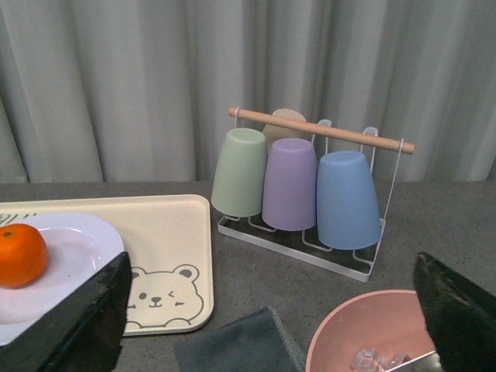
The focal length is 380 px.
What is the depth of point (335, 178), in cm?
44.6
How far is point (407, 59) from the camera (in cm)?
64.5
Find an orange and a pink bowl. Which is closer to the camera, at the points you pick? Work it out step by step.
Orange: at (13, 256), depth ≈ 45.3 cm
Pink bowl: at (383, 321), depth ≈ 36.4 cm
Depths: 36.4 < 45.3
Closer: pink bowl
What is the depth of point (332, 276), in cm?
50.6
